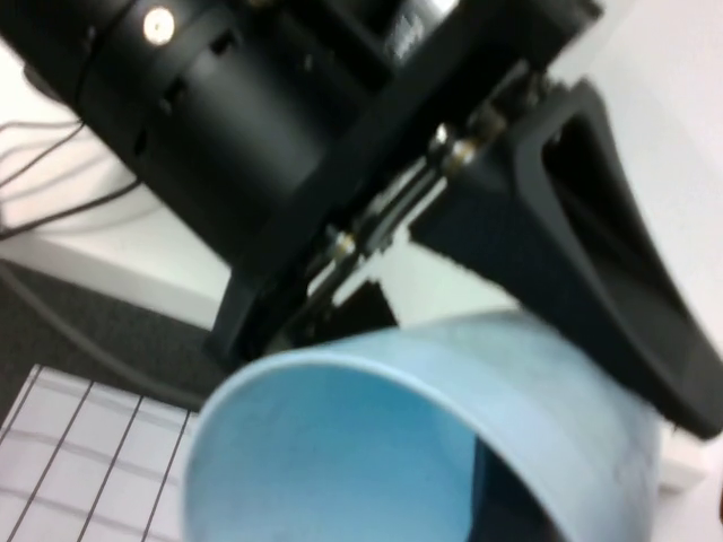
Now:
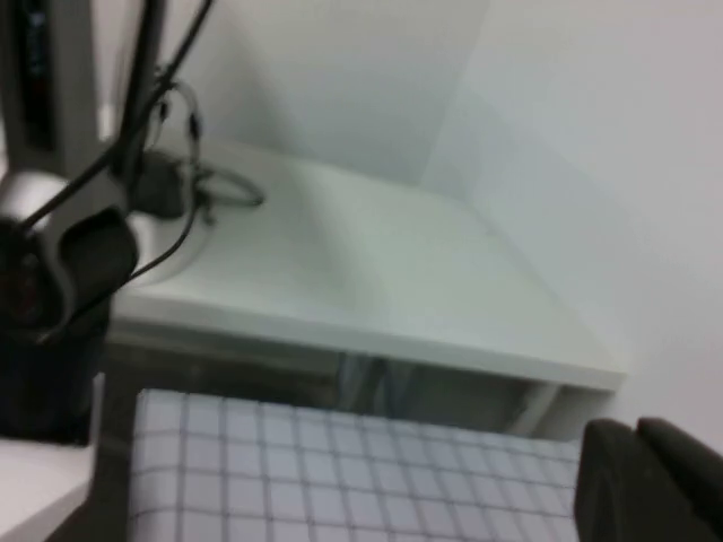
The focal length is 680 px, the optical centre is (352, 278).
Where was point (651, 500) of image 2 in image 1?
on the gripper
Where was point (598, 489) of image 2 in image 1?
on the gripper
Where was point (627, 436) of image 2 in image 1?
on the gripper
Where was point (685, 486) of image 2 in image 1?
on the gripper
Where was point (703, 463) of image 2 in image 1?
on the gripper
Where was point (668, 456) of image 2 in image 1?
on the gripper
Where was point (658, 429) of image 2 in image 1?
on the gripper
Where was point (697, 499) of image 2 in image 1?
on the gripper
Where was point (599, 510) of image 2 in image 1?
on the gripper
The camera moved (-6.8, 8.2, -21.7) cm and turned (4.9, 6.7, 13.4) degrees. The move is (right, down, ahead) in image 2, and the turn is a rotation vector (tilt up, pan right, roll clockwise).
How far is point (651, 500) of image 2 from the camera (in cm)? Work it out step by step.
In image 1: it moves with the camera, so can't triangulate
Estimated depth ≈ 8.6 cm
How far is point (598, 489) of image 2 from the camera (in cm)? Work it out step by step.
In image 1: it moves with the camera, so can't triangulate
Estimated depth ≈ 10.2 cm
